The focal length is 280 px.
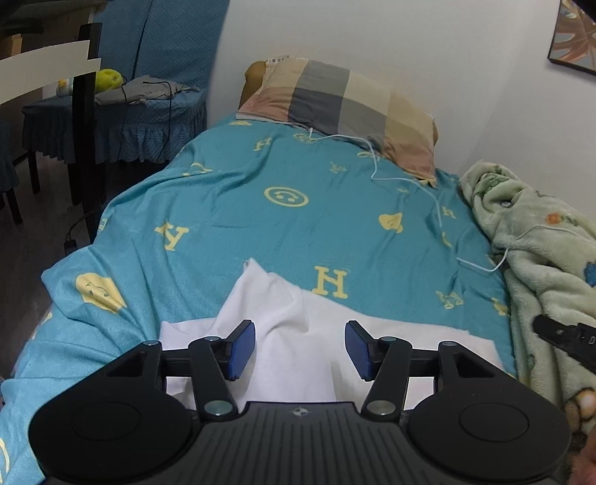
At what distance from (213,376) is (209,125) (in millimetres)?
1345

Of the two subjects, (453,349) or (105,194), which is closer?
(453,349)

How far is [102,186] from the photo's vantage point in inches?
33.65

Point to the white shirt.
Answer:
(287,336)

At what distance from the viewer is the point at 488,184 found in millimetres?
705

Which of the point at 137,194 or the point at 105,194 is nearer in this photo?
the point at 137,194

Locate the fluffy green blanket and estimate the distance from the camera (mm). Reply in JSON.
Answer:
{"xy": [540, 239], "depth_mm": 403}

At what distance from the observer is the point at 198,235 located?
32.5 cm

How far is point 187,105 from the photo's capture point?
752mm

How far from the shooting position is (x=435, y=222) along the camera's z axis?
1.968 feet

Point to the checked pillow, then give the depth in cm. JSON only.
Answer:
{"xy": [346, 105], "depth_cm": 84.4}

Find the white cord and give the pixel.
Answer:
[413,181]

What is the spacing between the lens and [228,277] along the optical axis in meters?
0.29

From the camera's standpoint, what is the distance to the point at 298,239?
380 mm

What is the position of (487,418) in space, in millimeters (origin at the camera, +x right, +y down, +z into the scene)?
(45, 38, 48)

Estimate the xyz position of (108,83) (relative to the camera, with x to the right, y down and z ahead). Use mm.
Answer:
(-692, -633, 661)

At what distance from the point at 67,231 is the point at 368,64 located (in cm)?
136.9

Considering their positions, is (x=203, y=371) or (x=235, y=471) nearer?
(x=235, y=471)

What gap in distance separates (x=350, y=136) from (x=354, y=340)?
2.759 feet

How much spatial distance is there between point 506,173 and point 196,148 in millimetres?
922

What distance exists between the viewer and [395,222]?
19.83 inches
